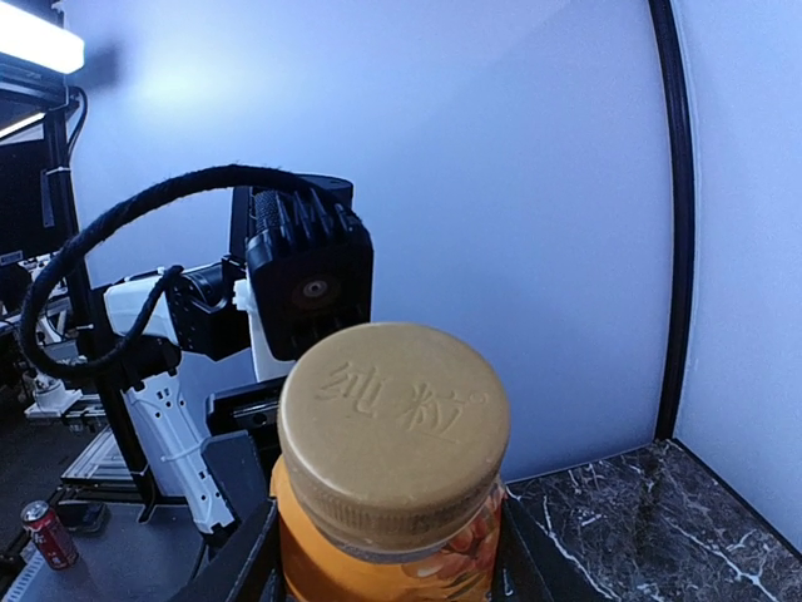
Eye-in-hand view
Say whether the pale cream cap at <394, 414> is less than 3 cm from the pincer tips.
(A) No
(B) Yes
A
